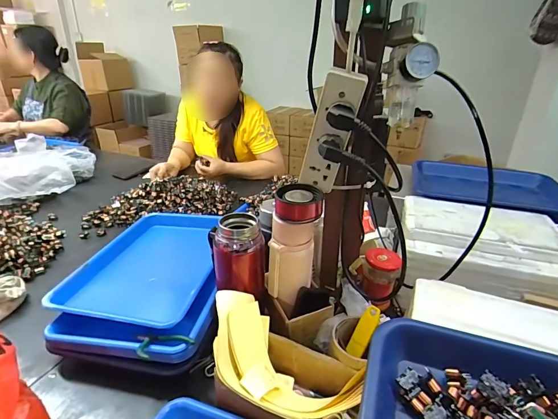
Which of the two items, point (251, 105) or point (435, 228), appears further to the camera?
point (251, 105)

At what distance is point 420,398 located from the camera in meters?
0.313

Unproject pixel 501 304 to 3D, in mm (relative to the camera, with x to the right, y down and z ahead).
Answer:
(284, 121, 431)

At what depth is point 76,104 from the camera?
1.849 metres

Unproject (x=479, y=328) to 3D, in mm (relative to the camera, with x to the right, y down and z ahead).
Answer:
(242, 143, 409)

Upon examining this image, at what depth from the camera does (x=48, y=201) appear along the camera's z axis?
3.721ft

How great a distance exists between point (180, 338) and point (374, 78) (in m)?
0.447

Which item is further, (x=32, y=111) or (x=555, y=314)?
(x=32, y=111)

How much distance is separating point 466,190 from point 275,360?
0.631 m

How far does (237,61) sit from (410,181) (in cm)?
74.4

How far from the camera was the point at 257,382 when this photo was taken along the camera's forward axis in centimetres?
43.5

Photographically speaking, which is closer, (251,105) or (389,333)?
(389,333)

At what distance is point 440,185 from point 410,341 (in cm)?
66.5

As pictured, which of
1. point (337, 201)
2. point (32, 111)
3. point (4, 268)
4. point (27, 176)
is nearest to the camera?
point (337, 201)

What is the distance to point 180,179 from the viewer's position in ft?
3.490

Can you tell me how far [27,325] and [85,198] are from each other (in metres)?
0.665

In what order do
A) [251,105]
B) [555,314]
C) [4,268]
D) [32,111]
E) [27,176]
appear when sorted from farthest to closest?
[32,111] > [251,105] > [27,176] > [4,268] > [555,314]

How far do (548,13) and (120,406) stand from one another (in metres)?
1.929

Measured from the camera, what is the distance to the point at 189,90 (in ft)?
4.316

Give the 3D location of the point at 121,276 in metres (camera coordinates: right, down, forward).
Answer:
(-0.298, 0.128, 0.641)

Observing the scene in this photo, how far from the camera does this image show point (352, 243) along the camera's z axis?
57.0 cm

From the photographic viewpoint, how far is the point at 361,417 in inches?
11.00

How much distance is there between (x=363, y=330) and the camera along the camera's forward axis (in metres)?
0.499
